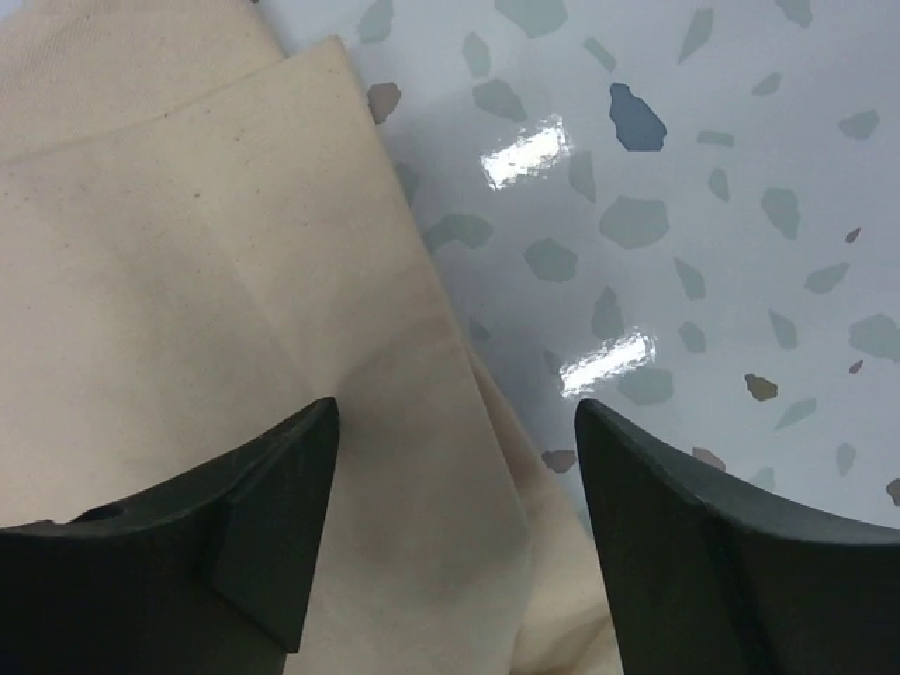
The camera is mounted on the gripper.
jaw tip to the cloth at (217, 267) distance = 7.9 centimetres
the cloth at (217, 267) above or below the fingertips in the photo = above
